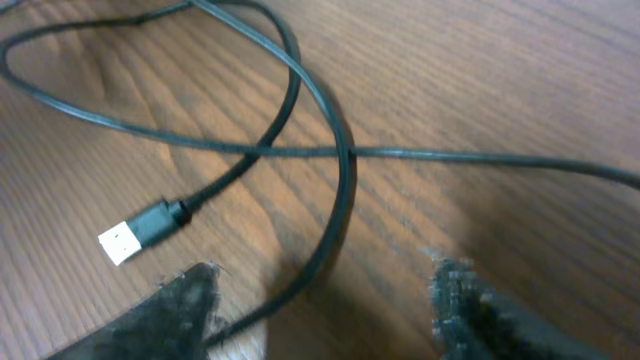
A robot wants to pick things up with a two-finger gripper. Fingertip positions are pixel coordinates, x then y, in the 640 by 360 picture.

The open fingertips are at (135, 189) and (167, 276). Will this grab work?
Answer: Yes

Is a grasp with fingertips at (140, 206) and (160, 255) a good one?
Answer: Yes

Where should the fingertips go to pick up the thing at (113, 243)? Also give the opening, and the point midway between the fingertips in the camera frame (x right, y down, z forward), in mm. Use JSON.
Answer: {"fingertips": [[136, 200], [163, 264]], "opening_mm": 37, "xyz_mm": [-74, 23, 142]}

